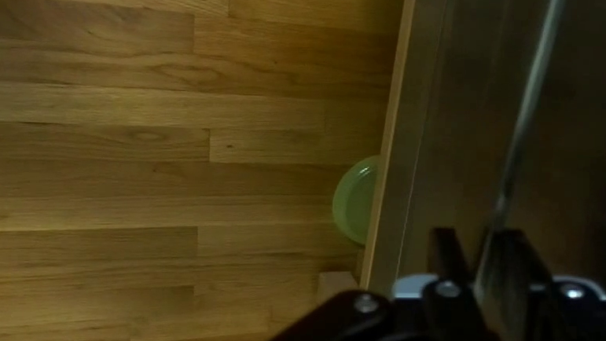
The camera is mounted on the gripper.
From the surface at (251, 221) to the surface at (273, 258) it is 8.5 cm.
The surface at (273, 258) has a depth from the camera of 104.6 cm.
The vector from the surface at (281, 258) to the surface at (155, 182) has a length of 26.1 cm.
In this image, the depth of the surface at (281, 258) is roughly 105.0 cm.
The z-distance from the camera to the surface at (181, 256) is 100.0 cm.
